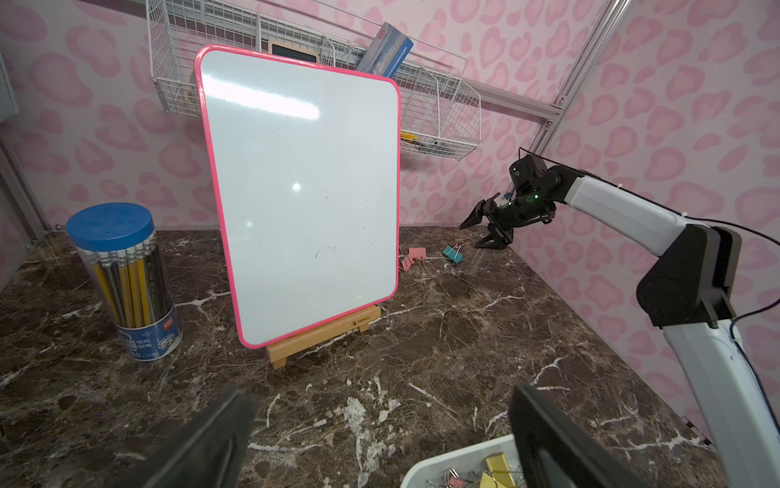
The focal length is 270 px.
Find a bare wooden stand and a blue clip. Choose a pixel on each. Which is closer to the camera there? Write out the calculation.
Bare wooden stand: pixel (285, 348), depth ≈ 38.5 cm
Blue clip: pixel (451, 253), depth ≈ 74.5 cm
Compare the depths: 38.5 < 74.5
Answer: bare wooden stand
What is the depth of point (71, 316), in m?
0.401
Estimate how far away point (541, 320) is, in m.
0.652
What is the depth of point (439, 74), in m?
0.586
